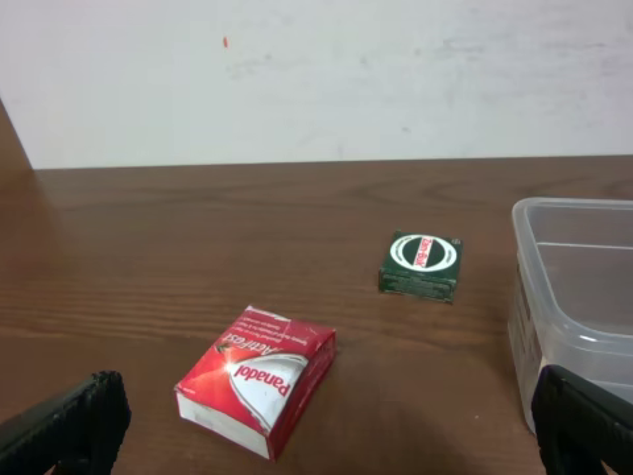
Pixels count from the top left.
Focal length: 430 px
Prompt: Quick check: the container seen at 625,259 or the red Panadol box seen at 244,391, which is closer to the claw? Tell me briefly.
Response: The nearer one: the red Panadol box.

Prompt: How much left-right adjustment before the fingers are lined up with the small green box seen at 420,268 in metres? Tell me briefly.
Response: 0.082 meters right, roughly.

Prompt: Is the small green box seen at 420,268 beyond where the jaws end up after a 0.45 meters advance along their pointing direction?
Response: no

